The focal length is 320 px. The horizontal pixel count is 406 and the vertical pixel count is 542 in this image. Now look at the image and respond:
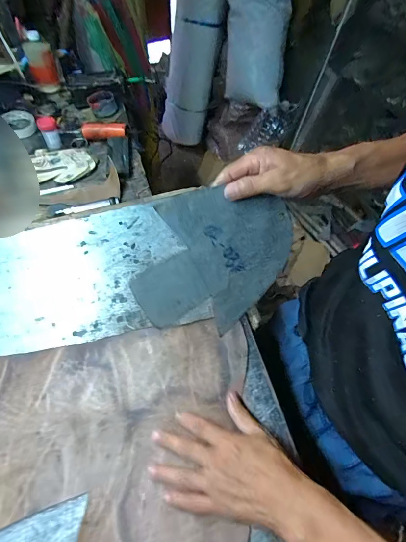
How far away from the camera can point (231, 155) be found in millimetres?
1789

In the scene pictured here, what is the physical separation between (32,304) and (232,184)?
36.9cm

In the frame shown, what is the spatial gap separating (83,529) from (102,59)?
117.0 cm

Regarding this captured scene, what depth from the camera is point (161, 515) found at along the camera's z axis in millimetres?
353

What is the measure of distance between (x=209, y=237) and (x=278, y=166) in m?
0.11

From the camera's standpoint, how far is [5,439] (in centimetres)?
39.4

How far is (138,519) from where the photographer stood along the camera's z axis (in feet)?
1.15

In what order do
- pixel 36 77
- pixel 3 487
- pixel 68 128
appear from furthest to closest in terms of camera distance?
pixel 36 77 → pixel 68 128 → pixel 3 487

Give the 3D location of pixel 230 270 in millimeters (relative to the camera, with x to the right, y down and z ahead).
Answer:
(36, -2, 406)

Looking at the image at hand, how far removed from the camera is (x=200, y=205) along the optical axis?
14.08 inches

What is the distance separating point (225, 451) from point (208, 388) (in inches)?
3.34

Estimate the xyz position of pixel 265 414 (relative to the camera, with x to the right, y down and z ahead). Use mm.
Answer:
(79, 179, 405)

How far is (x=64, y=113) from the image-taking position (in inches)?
35.54

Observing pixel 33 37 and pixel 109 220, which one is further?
pixel 33 37

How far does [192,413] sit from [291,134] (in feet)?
5.69

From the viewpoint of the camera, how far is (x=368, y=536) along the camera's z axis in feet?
0.90

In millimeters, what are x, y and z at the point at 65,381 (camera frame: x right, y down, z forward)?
(-182, 145, 432)

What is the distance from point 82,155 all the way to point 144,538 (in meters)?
0.73

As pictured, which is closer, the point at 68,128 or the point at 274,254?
the point at 274,254

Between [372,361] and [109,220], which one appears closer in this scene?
[372,361]

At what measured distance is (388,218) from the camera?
25.7 cm

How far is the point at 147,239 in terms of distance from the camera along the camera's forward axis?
0.57 metres

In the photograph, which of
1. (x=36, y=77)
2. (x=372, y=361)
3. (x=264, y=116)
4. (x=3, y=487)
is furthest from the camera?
(x=264, y=116)
